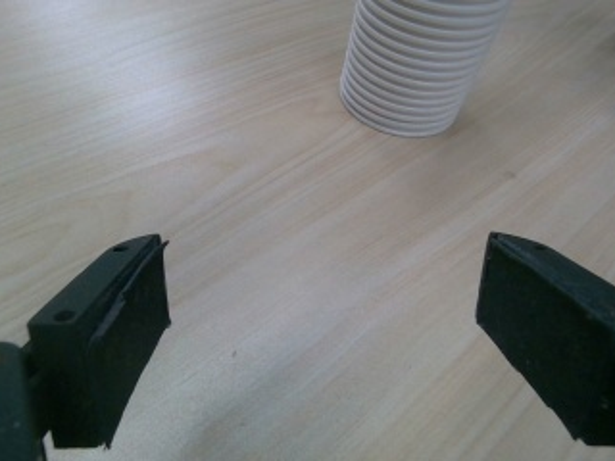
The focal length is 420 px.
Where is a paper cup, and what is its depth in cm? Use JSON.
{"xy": [419, 43], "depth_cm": 19.4}
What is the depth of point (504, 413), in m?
0.149
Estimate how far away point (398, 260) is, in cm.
18.5
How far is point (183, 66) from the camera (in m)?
0.262
